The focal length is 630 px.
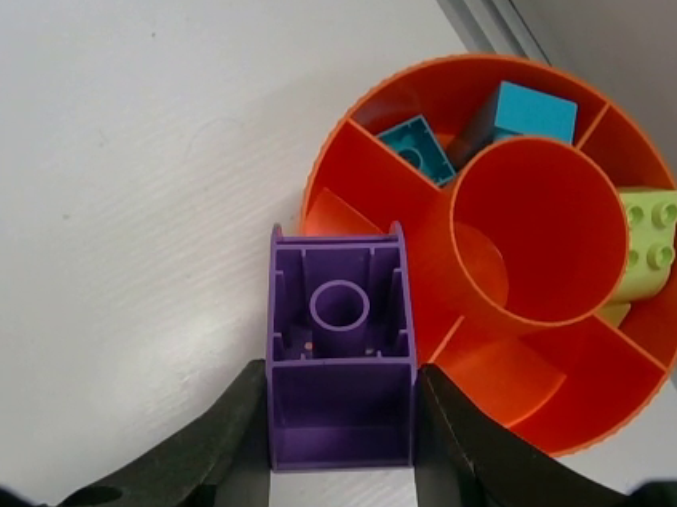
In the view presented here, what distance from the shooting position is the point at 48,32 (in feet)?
1.028

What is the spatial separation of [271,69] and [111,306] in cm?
14.2

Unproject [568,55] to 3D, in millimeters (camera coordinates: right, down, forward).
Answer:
(139, -119, 381)

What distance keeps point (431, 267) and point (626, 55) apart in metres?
0.212

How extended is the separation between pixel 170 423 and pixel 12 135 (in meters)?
0.153

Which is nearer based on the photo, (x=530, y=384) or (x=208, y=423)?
(x=208, y=423)

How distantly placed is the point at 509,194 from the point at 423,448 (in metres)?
0.153

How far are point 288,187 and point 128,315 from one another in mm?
97

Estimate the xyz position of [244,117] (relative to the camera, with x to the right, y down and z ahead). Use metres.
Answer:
(-0.047, -0.067, 0.319)

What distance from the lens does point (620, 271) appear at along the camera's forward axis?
0.659ft

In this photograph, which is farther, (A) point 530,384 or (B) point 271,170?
(B) point 271,170

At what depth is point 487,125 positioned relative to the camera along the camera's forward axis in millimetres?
248

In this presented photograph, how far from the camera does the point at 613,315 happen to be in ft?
0.846

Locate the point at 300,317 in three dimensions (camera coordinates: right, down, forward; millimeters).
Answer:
(-10, 17, 164)

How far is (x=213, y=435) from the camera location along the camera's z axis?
3.81 inches

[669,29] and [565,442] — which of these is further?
[669,29]

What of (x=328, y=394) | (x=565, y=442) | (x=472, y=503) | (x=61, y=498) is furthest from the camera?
(x=61, y=498)

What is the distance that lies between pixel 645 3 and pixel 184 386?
0.295 m

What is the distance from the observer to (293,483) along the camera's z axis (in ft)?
0.925

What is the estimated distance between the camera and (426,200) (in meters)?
0.232

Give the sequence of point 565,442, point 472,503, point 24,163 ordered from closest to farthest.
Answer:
1. point 472,503
2. point 565,442
3. point 24,163

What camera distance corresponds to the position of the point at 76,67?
12.26 inches

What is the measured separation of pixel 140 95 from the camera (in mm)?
313
